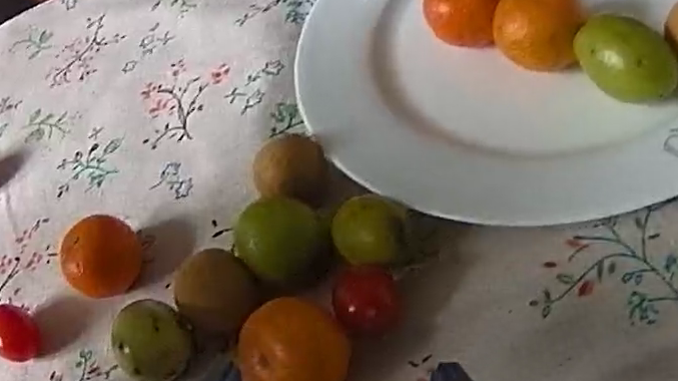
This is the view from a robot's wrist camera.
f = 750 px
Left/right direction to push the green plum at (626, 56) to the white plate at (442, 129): left.
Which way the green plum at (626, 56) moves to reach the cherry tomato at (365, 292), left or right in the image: left.
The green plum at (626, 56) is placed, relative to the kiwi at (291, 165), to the right in this shot.
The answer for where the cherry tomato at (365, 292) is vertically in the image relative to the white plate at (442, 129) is down.
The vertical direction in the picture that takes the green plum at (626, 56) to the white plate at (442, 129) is down.
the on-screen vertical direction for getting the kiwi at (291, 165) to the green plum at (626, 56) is up
